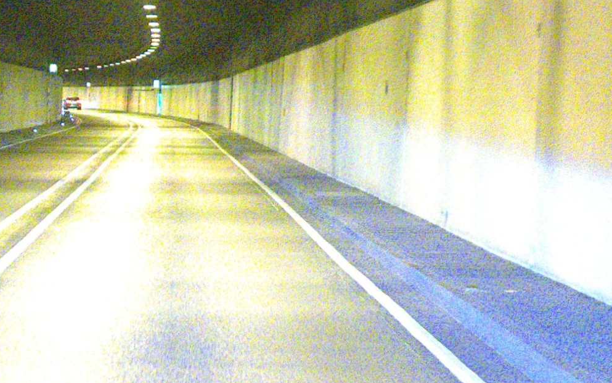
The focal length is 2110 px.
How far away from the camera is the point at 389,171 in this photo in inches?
1243

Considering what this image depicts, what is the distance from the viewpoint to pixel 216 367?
1258 cm

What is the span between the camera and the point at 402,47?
100 ft

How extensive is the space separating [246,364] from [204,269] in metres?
7.39

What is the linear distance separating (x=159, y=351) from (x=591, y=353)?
271 cm

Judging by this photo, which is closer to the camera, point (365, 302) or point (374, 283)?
point (365, 302)

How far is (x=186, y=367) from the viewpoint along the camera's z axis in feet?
41.3

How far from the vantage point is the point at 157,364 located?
12.7 m

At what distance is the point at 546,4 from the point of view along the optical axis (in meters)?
18.3

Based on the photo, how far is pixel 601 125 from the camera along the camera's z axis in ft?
51.9

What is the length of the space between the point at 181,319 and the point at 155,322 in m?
0.31

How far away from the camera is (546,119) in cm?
1820

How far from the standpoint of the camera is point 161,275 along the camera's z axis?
19.3 m

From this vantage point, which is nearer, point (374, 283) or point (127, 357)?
point (127, 357)

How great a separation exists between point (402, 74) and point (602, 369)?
1890 centimetres

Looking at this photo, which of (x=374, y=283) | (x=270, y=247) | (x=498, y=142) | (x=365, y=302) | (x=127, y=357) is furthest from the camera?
(x=270, y=247)

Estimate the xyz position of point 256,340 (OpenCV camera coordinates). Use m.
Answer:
(-0.34, 0.99, 14.17)

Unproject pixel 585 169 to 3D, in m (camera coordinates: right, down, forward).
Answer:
(2.14, -0.17, 16.30)

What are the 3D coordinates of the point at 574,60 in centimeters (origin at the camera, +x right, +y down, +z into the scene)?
(214, -104, 1694)

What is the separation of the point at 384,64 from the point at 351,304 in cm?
1702

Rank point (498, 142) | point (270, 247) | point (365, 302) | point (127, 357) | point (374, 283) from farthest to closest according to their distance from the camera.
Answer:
point (270, 247) > point (498, 142) > point (374, 283) > point (365, 302) > point (127, 357)

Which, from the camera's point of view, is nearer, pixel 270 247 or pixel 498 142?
pixel 498 142

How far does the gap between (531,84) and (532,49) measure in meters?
0.38
